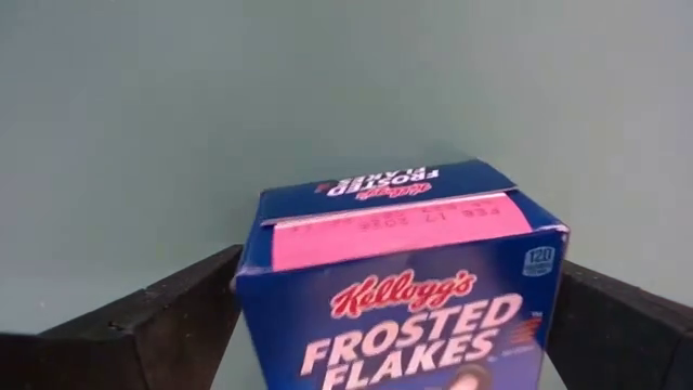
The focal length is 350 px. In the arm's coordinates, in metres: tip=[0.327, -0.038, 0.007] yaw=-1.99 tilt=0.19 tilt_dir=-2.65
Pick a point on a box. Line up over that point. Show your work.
Box: pixel (401, 315)
Spot straight below the gripper: (381, 260)
Offset right in the image ~ -0.002 m
Offset up in the image ~ 0.007 m, after correcting for the viewing angle (in raw pixels, the point is below the landing spot)
Image right, in the arm's axes = (cos(yaw), sin(yaw)) = (cos(-1.99), sin(-1.99)) = (-0.407, -0.913)
Image up, in the arm's axes = (-sin(yaw), cos(yaw)) = (0.913, -0.407)
Move = offset right * image right + offset up * image up = -0.002 * (-0.407, -0.913) + 0.007 * (0.913, -0.407) = (0.007, -0.001) m
New position = tip + move = (0.327, -0.038) + (0.007, -0.001) = (0.334, -0.039) m
Length of the move = sqrt(0.007**2 + (-0.001)**2) = 0.007 m
Lined up to begin with (within 0.02 m)? 0.007 < 0.02, so yes
